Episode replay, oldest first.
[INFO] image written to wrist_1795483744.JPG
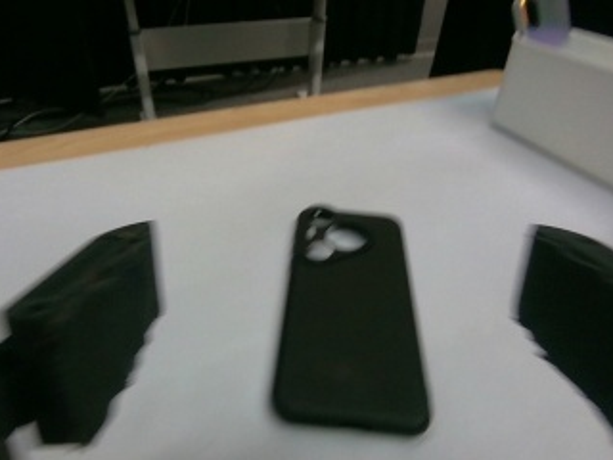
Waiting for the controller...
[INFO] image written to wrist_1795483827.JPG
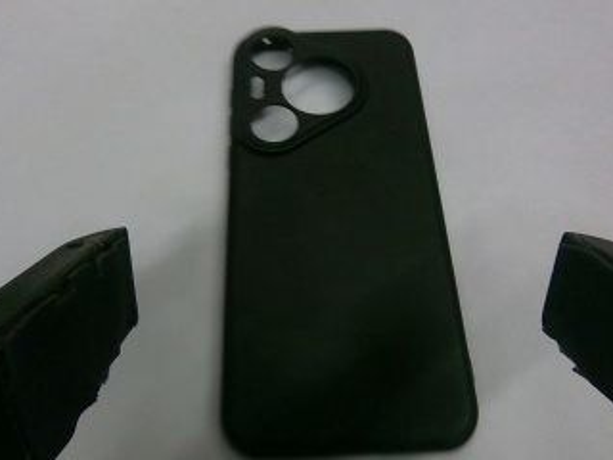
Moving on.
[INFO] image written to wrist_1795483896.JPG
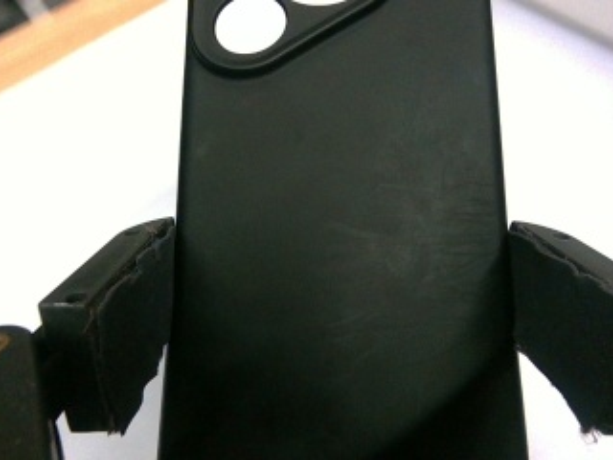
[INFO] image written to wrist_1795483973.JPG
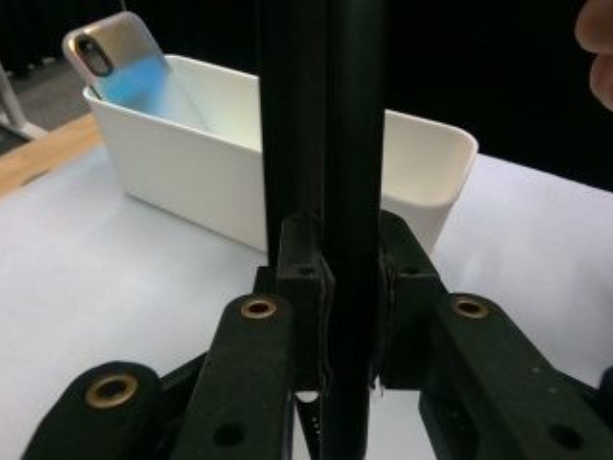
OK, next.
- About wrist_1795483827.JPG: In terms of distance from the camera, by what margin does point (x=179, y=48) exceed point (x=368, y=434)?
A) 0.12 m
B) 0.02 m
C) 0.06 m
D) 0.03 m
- C
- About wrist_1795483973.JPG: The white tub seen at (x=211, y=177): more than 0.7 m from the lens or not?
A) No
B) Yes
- A
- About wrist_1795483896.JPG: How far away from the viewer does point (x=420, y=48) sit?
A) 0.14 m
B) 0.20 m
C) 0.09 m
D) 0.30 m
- C
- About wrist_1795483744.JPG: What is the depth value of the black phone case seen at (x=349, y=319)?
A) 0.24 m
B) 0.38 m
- A
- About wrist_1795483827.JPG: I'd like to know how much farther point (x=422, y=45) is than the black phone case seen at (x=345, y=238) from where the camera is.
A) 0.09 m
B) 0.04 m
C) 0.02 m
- B
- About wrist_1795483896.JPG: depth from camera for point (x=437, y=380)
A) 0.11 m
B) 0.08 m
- B
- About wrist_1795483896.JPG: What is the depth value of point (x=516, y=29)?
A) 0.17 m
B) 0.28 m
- B
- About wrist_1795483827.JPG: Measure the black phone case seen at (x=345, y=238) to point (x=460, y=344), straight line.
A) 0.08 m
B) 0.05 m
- B
